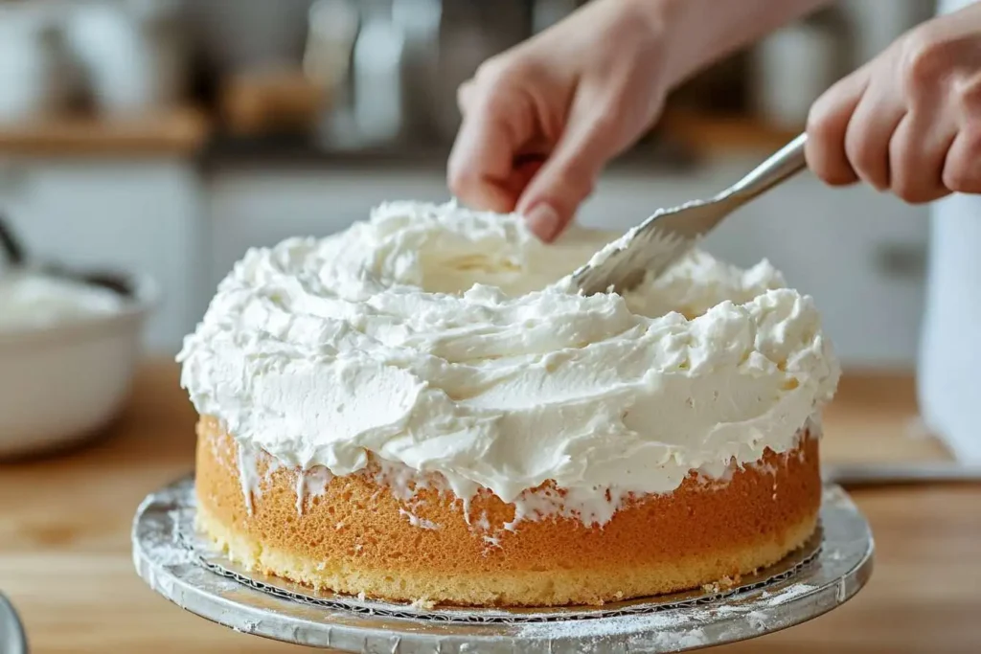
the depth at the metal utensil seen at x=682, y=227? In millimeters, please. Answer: 736mm
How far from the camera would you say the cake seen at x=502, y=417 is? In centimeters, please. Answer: 63.8cm
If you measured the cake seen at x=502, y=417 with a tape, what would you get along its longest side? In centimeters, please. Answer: 21.0cm
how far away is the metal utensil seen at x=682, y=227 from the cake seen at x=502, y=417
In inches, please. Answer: 5.4in
